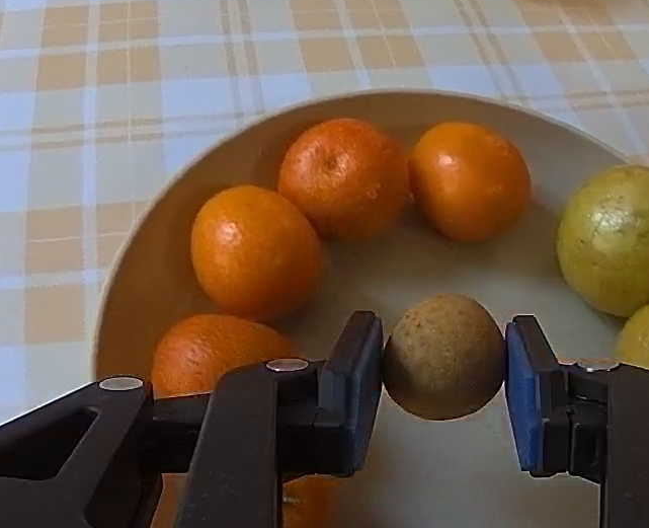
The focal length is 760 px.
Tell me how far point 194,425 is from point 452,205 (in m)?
0.139

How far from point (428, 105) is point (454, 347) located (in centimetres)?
12.8

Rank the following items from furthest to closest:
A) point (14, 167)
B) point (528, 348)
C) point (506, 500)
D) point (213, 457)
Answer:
point (14, 167)
point (506, 500)
point (528, 348)
point (213, 457)

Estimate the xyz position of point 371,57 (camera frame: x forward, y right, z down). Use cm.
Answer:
(27.7, 1.7, -7.7)

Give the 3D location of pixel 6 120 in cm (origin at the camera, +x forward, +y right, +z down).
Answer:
(24.3, -11.1, -4.5)

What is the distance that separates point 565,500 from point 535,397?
0.104 meters

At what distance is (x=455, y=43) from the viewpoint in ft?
0.948

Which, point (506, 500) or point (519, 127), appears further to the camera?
point (519, 127)

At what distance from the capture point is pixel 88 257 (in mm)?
221

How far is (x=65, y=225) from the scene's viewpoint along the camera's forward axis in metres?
0.226

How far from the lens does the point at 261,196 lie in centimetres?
19.9

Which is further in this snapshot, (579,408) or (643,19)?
(643,19)

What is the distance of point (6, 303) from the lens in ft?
0.688

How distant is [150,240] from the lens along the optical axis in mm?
199

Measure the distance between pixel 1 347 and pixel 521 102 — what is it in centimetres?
20.5

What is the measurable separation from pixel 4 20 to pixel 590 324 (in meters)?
0.238

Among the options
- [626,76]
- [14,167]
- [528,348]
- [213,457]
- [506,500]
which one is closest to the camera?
[213,457]

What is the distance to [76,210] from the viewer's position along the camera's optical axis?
230mm

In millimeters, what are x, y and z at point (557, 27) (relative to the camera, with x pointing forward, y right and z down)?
(307, 100, -102)

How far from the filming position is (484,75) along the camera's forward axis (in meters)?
0.283

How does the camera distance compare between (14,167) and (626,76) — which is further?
(626,76)

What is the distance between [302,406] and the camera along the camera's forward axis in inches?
4.08

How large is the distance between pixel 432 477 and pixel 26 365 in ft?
0.370
